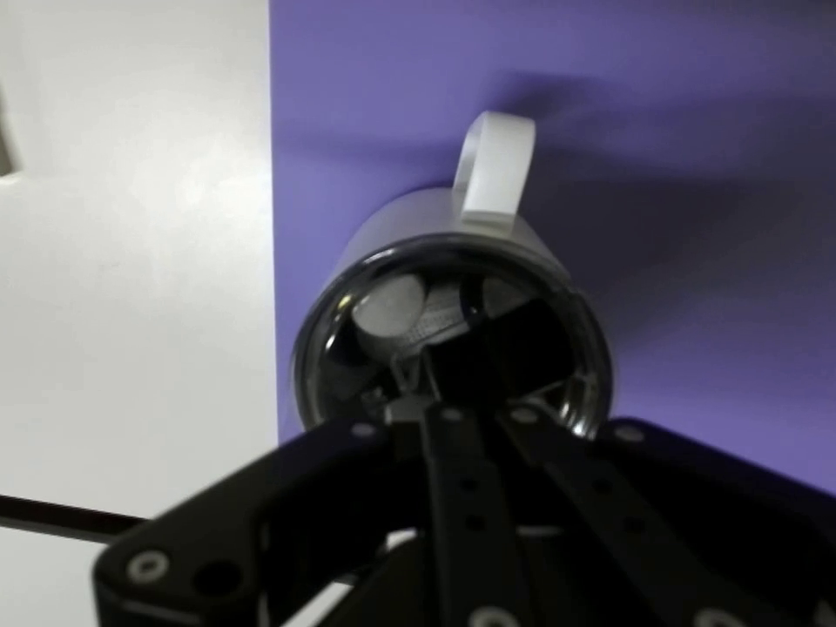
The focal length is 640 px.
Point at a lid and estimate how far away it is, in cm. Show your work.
Position in the image: (452, 320)
Edges: (301, 328), (604, 337)
Apparent span = √((604 - 301)² + (337 - 328)²) = 303 px
Actual span ≈ 7.6 cm
Depth = focal length · actual span / apparent span = 640 · 7.6 / 303 = 16.1 cm
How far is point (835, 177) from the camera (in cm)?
22.8
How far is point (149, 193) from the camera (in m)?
0.270
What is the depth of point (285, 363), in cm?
28.4
